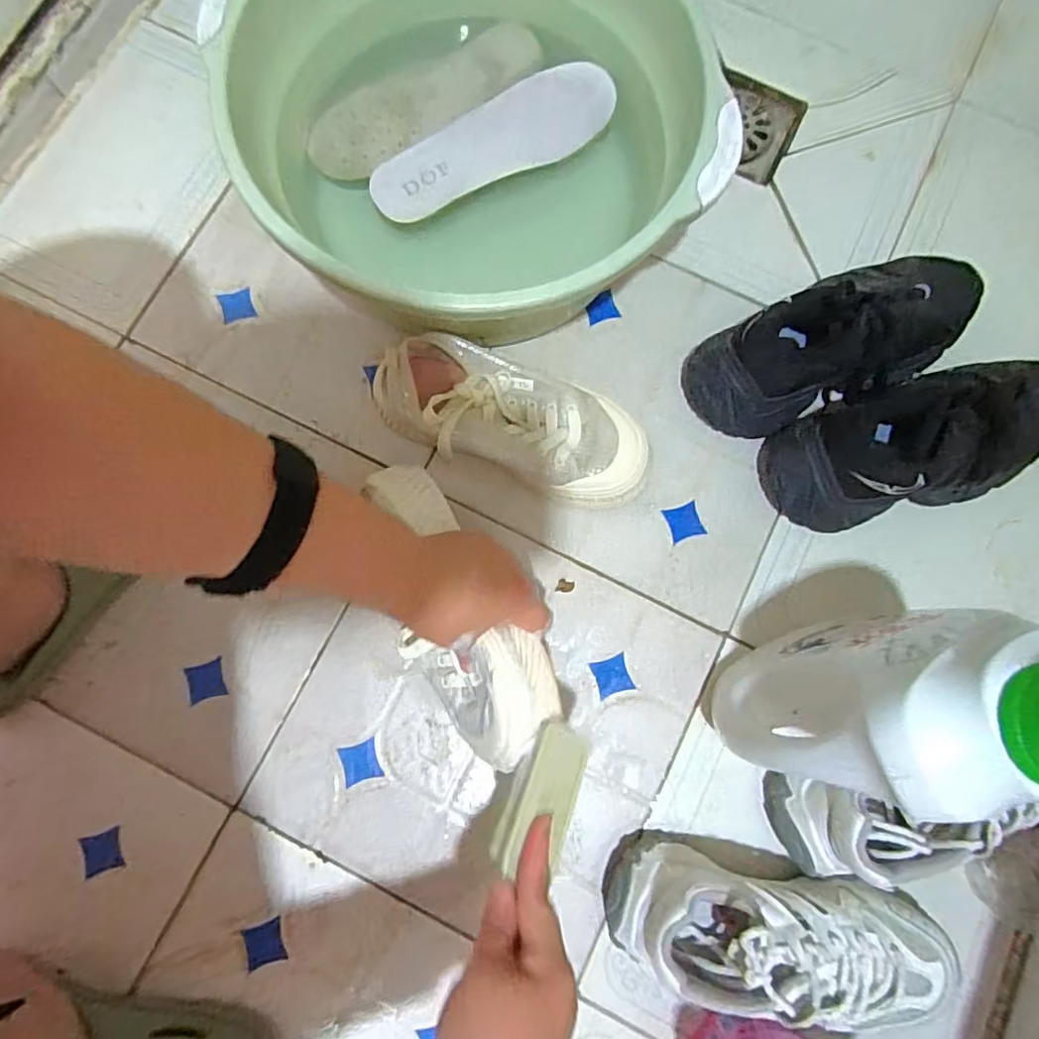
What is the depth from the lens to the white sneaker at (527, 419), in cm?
50.2
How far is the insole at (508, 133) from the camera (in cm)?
51.3
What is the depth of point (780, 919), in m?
0.378
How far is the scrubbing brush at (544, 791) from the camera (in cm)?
37.8
